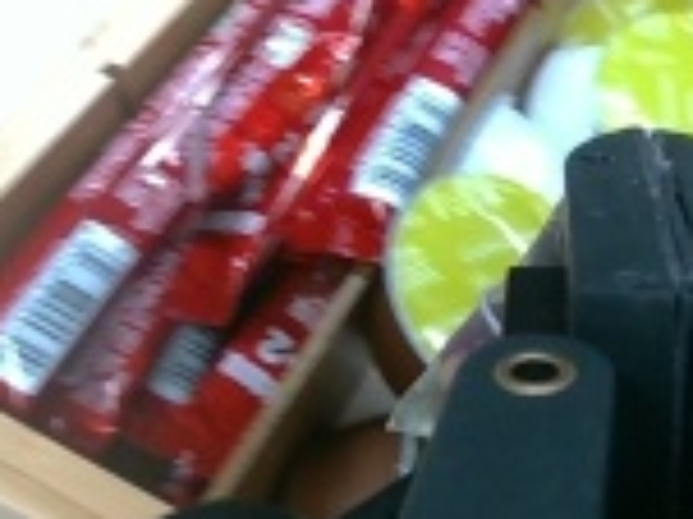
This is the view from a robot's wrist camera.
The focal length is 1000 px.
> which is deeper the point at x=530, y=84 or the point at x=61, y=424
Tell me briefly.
The farther one is the point at x=530, y=84.
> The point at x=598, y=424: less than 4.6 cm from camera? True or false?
False
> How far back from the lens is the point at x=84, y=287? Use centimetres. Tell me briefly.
21.1 cm from the camera.
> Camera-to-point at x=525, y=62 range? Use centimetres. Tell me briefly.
Its depth is about 25.2 cm.
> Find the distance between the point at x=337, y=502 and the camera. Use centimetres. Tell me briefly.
About 20.5 cm.
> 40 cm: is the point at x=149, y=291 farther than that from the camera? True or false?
False
